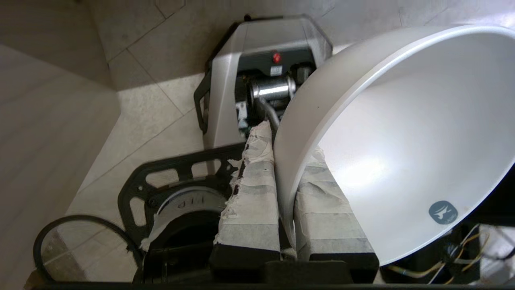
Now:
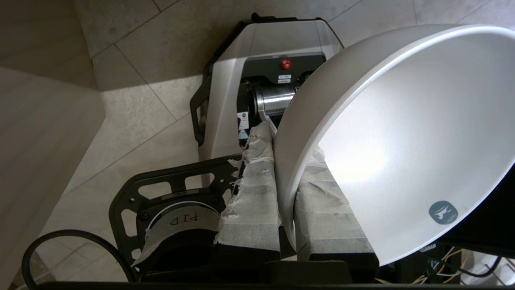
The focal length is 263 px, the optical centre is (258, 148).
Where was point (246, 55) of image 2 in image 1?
[241, 51]
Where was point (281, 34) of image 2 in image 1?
[270, 31]
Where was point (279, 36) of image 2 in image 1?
[268, 33]
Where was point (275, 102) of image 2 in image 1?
[269, 93]
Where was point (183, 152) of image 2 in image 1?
[189, 143]
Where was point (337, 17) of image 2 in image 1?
[324, 15]
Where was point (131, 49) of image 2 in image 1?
[141, 52]
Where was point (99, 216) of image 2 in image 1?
[116, 205]
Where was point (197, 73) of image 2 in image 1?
[199, 72]
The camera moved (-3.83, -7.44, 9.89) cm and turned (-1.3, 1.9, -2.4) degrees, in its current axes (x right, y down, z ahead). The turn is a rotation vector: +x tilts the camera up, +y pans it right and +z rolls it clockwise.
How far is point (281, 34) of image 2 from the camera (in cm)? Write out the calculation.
Match in image 1: (270, 31)
Lens distortion: small
With the camera's turn undone = (270, 31) rotated by (1.3, -1.9, 2.4) degrees = (266, 24)
Shift in x = 266 - 281 = -15 px
Pixels from centre = 266 - 258 = 8 px
Depth = (focal length * move right - pixels from centre * move ahead) / shift = (263 * (-3.83) - 8 * 9.89) / (-15) = (-1007.29 - 79.12) / (-15) = -1086.41 / (-15) = 72.4 cm
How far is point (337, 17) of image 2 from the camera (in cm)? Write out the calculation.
Match in image 1: (324, 15)
Lens distortion: small
With the camera's turn undone = (324, 15) rotated by (1.3, -1.9, 2.4) degrees = (321, 11)
Shift in x = 321 - 337 = -16 px
Pixels from centre = 321 - 258 = 63 px
Depth = (focal length * move right - pixels from centre * move ahead) / shift = (263 * (-3.83) - 63 * 9.89) / (-16) = (-1007.29 - 623.07) / (-16) = -1630.36 / (-16) = 101.9 cm
